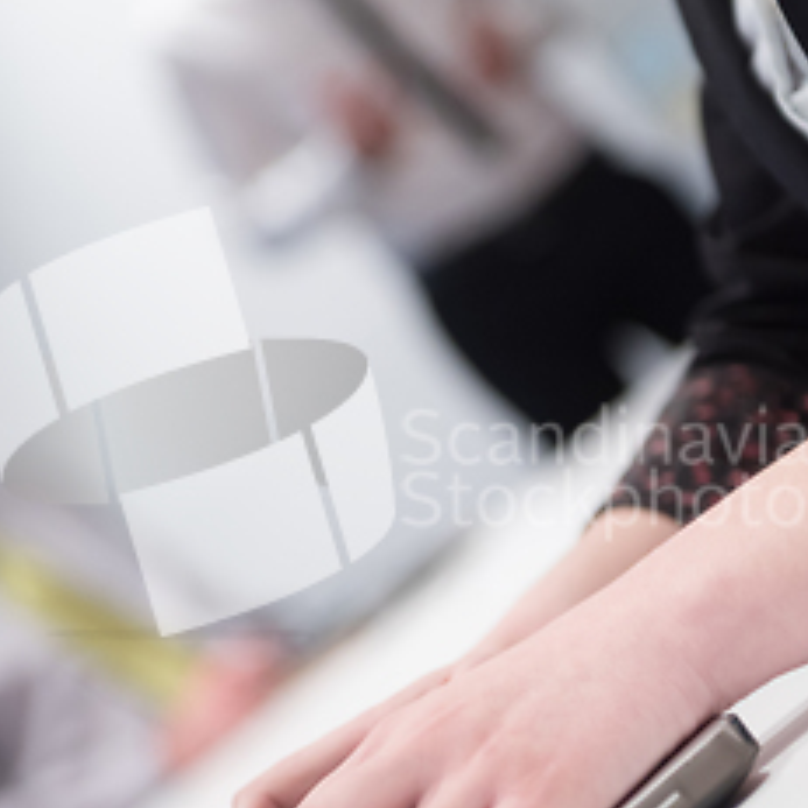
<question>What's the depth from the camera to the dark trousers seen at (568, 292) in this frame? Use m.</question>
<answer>2.15 m</answer>
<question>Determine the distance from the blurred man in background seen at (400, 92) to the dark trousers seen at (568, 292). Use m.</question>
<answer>0.38 m</answer>
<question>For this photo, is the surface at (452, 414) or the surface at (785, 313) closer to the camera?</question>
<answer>The surface at (785, 313)</answer>
